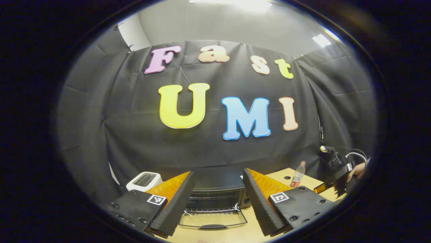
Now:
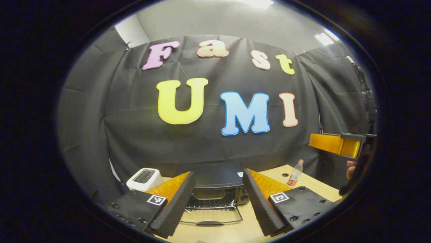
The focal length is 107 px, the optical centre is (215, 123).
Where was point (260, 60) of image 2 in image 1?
[259, 65]
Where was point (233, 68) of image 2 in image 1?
[233, 73]
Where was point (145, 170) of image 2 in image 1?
[146, 173]
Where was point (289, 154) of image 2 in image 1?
[290, 157]
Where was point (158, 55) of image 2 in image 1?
[160, 59]
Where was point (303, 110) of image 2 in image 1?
[302, 113]
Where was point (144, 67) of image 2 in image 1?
[146, 71]
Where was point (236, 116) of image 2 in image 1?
[237, 121]
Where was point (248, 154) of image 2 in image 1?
[250, 158]
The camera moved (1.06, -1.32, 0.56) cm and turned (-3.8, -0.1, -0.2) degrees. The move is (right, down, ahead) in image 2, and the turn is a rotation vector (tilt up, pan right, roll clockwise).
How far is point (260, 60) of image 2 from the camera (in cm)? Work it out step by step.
Same point in image 1: (259, 65)
Lens distortion: too large to triangulate
Estimated depth ≈ 70.9 cm
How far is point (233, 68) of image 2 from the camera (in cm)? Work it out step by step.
Same point in image 1: (233, 73)
Lens distortion: too large to triangulate
Estimated depth ≈ 68.6 cm
